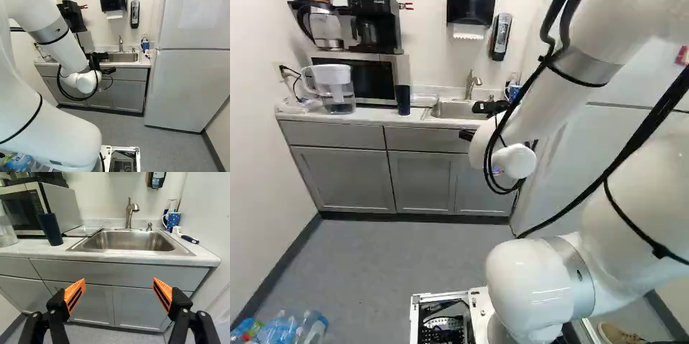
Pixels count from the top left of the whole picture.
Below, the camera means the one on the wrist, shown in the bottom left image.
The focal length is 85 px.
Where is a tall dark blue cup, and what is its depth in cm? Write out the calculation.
Pixel: (50, 230)
Endpoints: (45, 213), (55, 245)
Apparent size = √((55 − 45)² + (245 − 213)²) = 34 px
Real size ≈ 15.8 cm
Depth = focal length × real size ÷ apparent size = 85 × 15.8 ÷ 34 = 39.5 cm
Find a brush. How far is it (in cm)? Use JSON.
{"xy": [189, 239], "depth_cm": 47.8}
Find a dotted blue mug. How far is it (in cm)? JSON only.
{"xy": [173, 220], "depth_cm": 62.4}
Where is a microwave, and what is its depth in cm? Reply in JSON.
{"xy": [54, 204], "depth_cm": 49.7}
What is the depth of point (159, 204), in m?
0.711
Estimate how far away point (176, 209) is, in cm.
68.6
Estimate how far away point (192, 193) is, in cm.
50.4
